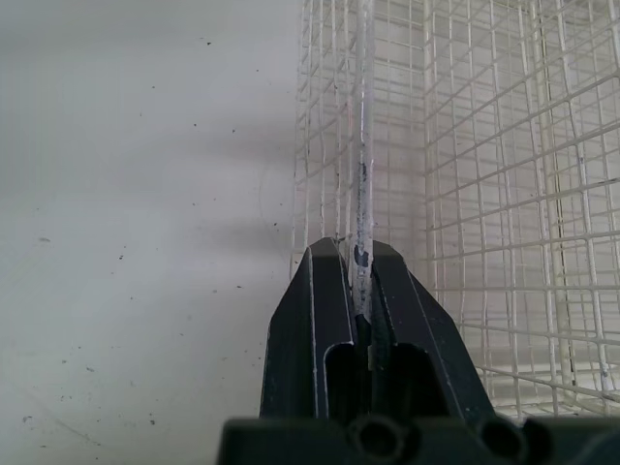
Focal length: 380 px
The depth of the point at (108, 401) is 5.8 in.
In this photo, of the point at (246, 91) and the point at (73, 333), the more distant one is the point at (246, 91).
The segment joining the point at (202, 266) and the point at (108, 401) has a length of 2.5 in.
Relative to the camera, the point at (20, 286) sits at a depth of 5.7 in.
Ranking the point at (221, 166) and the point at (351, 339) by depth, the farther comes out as the point at (221, 166).
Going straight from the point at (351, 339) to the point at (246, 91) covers 6.0 in.
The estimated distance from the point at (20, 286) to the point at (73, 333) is 1.1 in.
